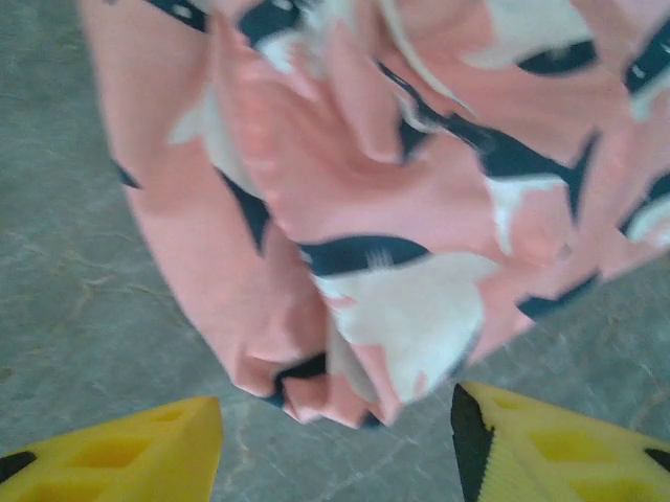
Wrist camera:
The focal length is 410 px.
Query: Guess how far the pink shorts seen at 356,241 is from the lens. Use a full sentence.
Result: From the lens, the pink shorts seen at 356,241 is about 163 millimetres away.
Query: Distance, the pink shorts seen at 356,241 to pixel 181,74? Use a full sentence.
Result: The Euclidean distance from the pink shorts seen at 356,241 to pixel 181,74 measures 100 millimetres.
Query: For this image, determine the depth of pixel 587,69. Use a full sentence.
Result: The z-distance from the camera to pixel 587,69 is 198 millimetres.
